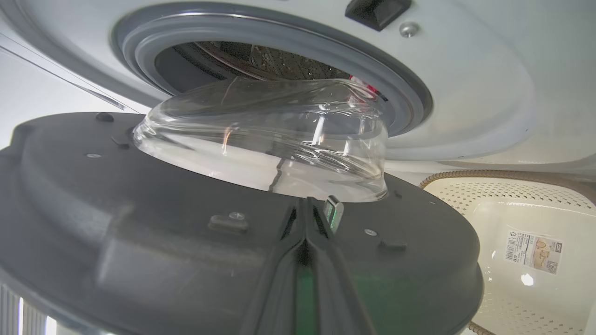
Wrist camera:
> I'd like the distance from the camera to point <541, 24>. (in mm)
96
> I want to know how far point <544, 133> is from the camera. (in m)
0.196
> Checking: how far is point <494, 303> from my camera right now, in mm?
376
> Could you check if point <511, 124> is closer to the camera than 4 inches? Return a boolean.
false
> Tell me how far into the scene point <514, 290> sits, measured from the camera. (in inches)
15.6
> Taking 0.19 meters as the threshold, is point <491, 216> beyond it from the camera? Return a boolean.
true
